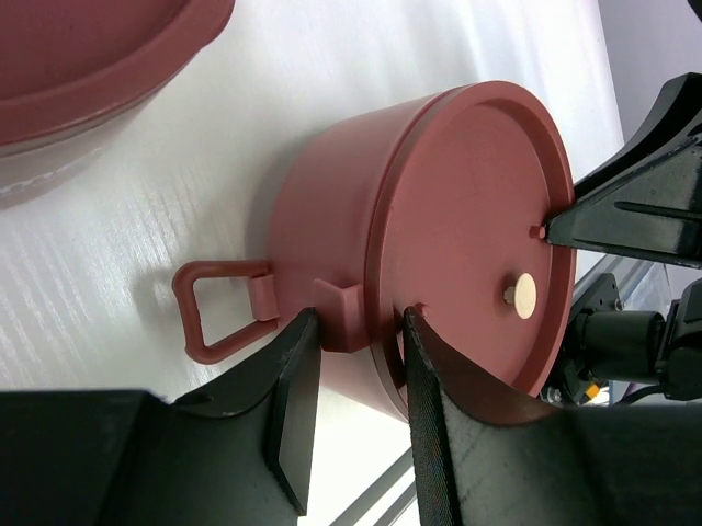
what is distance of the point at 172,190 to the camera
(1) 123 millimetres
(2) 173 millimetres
2
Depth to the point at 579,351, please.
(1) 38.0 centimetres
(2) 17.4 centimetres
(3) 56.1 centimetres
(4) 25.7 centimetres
1
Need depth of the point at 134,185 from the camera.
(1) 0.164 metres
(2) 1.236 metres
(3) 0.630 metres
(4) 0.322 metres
1
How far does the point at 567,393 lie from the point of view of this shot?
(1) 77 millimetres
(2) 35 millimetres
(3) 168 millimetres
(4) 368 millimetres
4
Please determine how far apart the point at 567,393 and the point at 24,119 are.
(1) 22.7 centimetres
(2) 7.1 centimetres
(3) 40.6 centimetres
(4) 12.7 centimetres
3
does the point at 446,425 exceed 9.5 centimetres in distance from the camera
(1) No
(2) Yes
1
